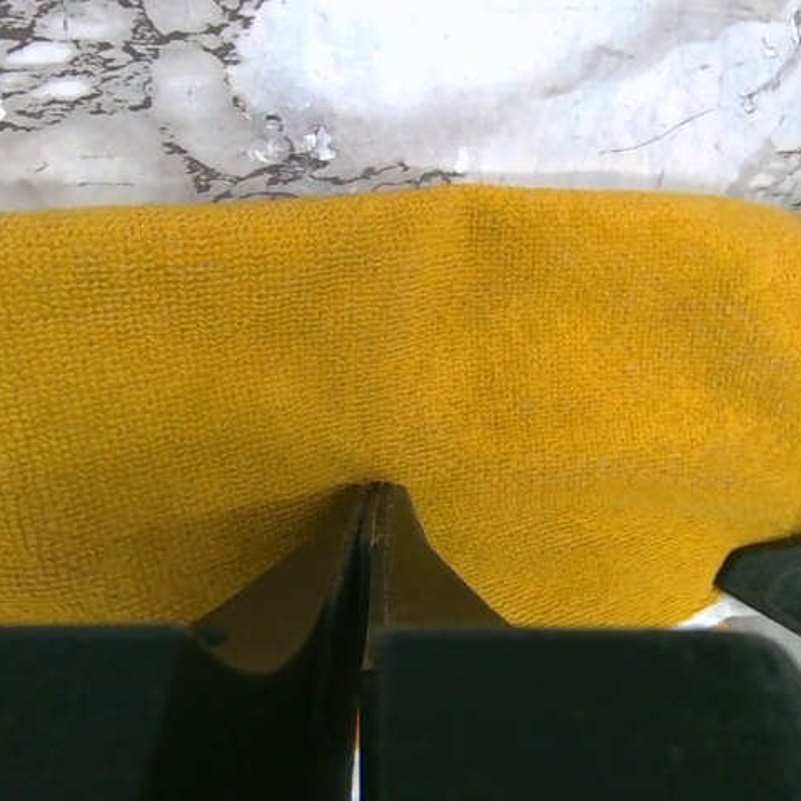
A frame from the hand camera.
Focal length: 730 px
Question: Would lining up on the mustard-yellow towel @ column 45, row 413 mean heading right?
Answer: no

